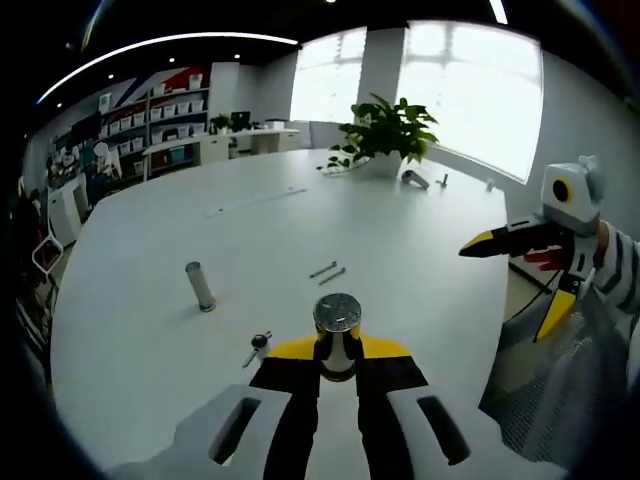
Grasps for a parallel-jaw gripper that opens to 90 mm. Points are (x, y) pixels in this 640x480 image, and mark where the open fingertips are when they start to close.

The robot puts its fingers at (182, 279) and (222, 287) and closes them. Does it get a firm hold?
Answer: Yes

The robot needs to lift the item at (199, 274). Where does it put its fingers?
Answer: [[187, 290], [212, 280]]

